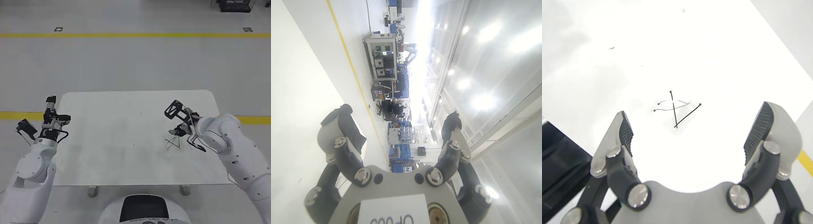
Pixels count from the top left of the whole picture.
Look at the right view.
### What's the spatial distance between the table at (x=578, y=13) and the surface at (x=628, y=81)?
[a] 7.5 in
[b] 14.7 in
[a] 7.5 in

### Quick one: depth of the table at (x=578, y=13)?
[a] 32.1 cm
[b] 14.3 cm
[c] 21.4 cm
[a] 32.1 cm

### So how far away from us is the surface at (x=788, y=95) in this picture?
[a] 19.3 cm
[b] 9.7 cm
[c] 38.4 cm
[c] 38.4 cm

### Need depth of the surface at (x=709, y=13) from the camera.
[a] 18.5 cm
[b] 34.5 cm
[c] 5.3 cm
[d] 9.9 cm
[b] 34.5 cm

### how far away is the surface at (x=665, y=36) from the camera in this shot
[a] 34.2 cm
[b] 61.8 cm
[a] 34.2 cm

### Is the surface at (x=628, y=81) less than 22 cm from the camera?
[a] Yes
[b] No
[b] No

